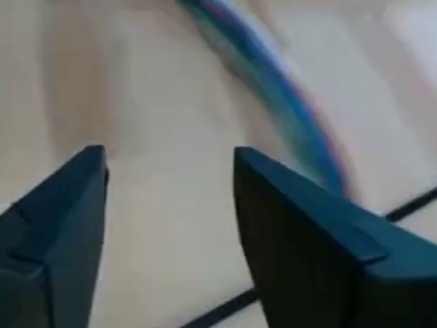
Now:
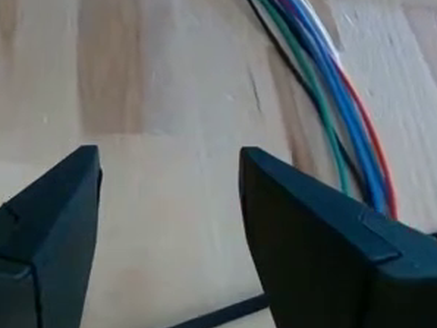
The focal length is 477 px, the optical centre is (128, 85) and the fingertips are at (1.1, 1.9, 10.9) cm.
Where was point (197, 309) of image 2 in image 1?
[184, 317]
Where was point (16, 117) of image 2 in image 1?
out of view
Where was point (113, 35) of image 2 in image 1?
[75, 74]
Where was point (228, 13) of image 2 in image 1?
[179, 39]
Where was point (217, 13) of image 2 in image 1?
[170, 40]
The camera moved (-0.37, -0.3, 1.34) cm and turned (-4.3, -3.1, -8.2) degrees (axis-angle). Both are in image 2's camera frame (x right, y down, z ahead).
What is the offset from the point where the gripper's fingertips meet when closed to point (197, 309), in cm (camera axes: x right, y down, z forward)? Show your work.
In image 1: (184, 317)
Lens distortion: small
Corrected for the turn = (184, 317) rotated by (4.3, 3.1, 8.2) degrees = (178, 283)
Shift in y = 283 - 309 = -26 px
Pixels from centre = 283 - 85 = 198 px
Depth = (focal length * move down - pixels from centre * move ahead) / shift = (477 * (-0.3) - 198 * 1.34) / (-26) = (-143.1 - 265.32) / (-26) = -408.42 / (-26) = 15.7 cm
Right of the camera = (x - centre x) * depth / focal length = (197 - 128) * 15.7 / 477 = 2.3 cm
Down from the camera = (y - centre y) * depth / focal length = (309 - 85) * 15.7 / 477 = 7.4 cm
From the fingertips = (right, down, depth) - fingertips = (2.3, 7.4, 15.7) - (1.1, 1.9, 10.9) = (1.2, 5.5, 4.8) cm
Would closing now pinch that exact spot? no
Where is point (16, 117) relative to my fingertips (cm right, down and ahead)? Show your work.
In image 1: out of view, so can't triangulate
Estimated depth: about 19.3 cm
Right of the camera = (x - centre x) * depth / focal length = (16 - 128) * 19.3 / 477 = -4.5 cm
Down from the camera = (y - centre y) * depth / focal length = (117 - 85) * 19.3 / 477 = 1.3 cm
From the fingertips = (right, down, depth) - fingertips = (-4.5, 1.3, 19.3) - (1.1, 1.9, 10.9) = (-5.6, -0.6, 8.4) cm
Would closing now pinch that exact spot? no
